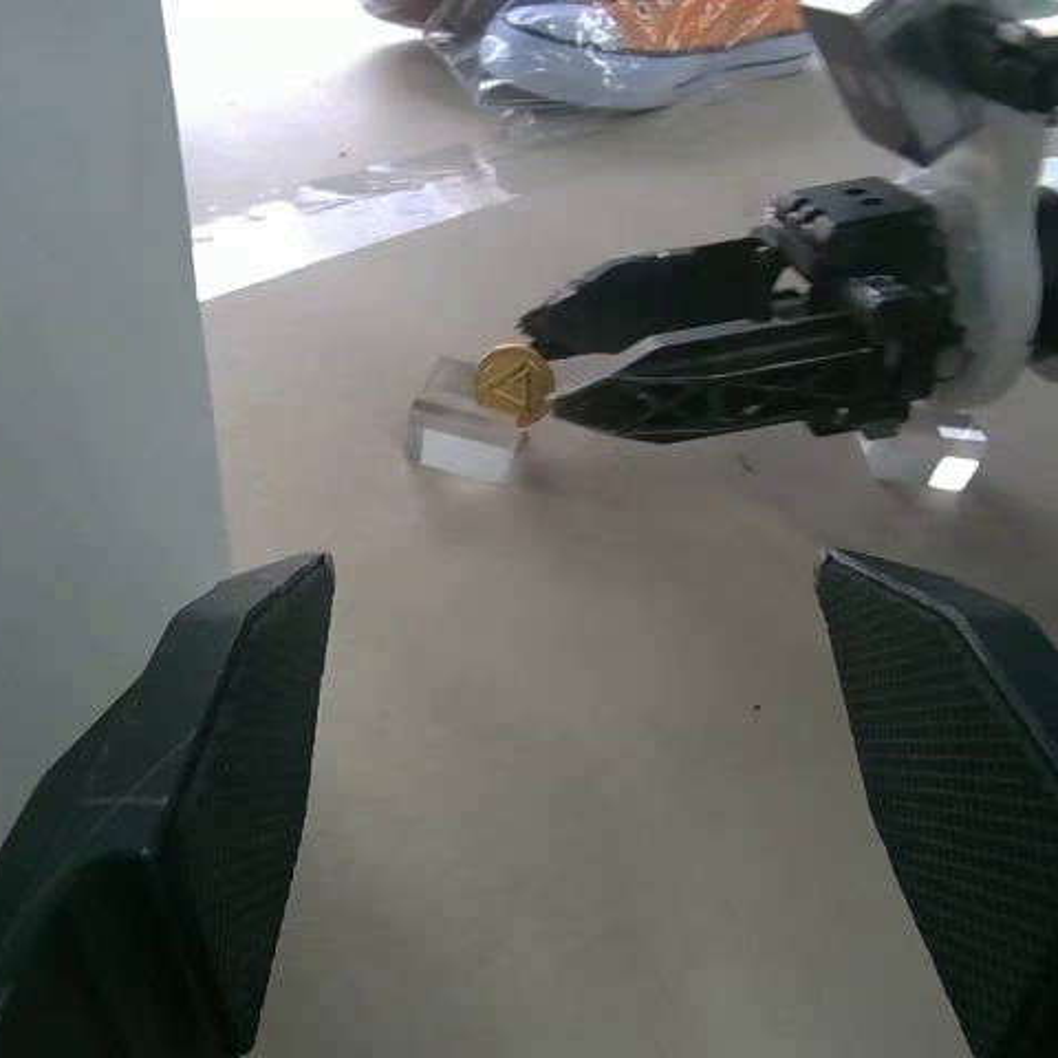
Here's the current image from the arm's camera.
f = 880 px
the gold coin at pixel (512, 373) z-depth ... 24.2 cm.
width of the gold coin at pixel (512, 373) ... 2.1 cm.
